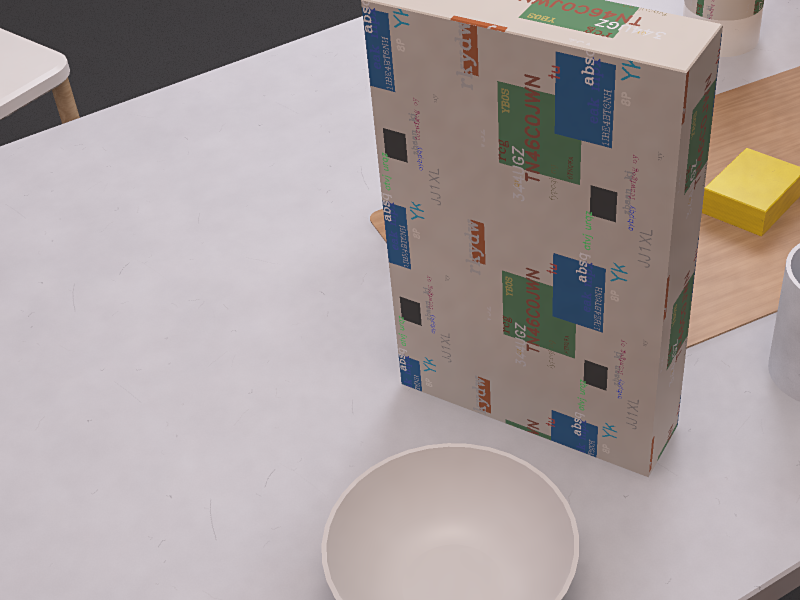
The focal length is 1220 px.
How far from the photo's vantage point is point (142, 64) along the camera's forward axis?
2.697 m

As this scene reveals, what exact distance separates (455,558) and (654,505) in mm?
136

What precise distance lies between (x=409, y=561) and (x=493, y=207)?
0.229 meters

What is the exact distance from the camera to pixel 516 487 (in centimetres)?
77.0

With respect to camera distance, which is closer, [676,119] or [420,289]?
[676,119]

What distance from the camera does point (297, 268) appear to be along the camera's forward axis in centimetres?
100.1

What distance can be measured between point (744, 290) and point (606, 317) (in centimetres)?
24.4

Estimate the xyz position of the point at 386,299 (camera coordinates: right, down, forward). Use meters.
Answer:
(-0.011, 0.000, 0.964)

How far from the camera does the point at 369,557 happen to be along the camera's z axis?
0.760 metres

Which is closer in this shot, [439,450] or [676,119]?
[676,119]

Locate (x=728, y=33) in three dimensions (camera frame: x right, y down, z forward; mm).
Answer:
(317, -257, 1177)

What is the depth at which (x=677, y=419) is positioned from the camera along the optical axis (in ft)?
2.741

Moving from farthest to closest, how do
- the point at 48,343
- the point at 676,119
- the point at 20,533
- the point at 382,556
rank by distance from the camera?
the point at 48,343
the point at 20,533
the point at 382,556
the point at 676,119

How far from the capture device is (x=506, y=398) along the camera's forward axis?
0.838 metres

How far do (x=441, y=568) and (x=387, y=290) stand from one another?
0.901 ft

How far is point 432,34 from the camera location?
0.675 m

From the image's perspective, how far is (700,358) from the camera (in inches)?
35.03

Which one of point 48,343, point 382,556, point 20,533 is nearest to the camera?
point 382,556

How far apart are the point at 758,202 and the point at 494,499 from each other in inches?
14.31

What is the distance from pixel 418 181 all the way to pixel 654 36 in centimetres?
18.2

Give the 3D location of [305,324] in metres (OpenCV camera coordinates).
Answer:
(-0.074, 0.019, 0.949)

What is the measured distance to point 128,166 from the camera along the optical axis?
113.0 cm
